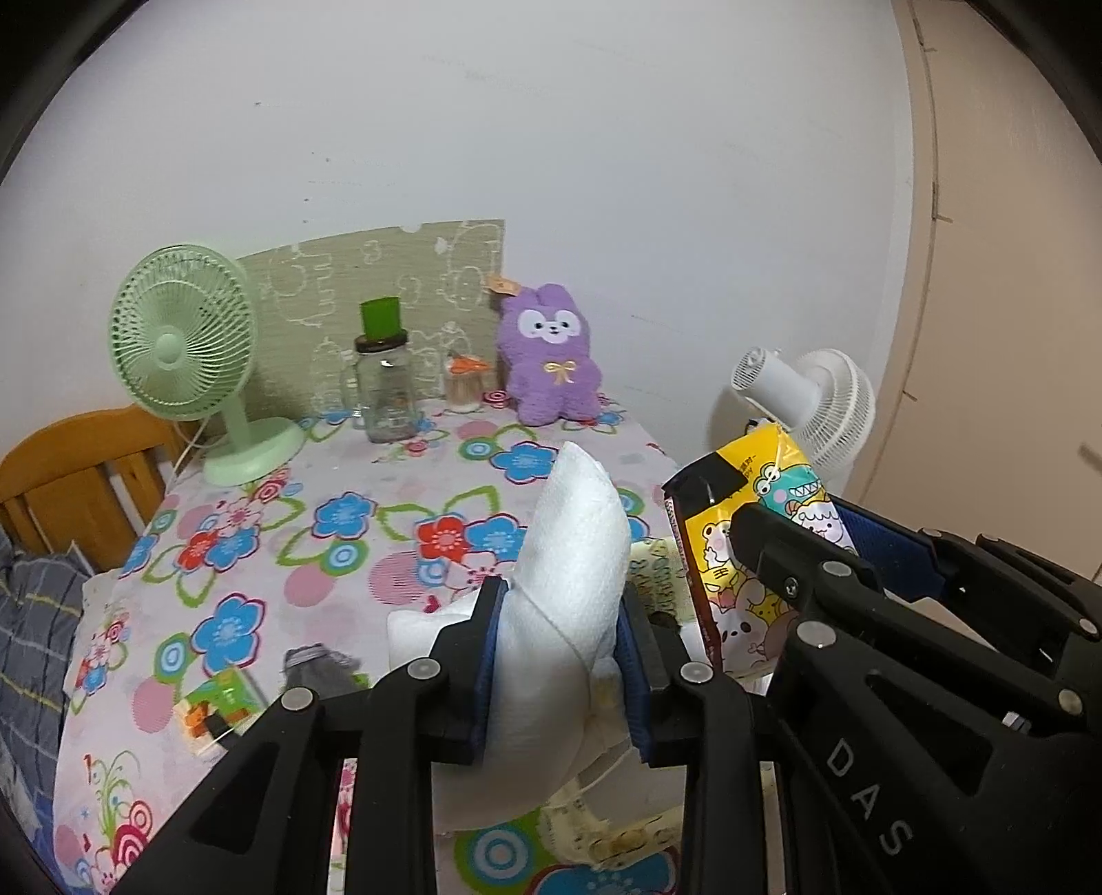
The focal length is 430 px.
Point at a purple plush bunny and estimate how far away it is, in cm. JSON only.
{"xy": [541, 334], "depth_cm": 56.8}
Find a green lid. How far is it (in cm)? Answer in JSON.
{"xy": [380, 315], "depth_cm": 46.3}
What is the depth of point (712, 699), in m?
0.07
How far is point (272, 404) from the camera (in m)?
0.58
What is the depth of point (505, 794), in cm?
7.5
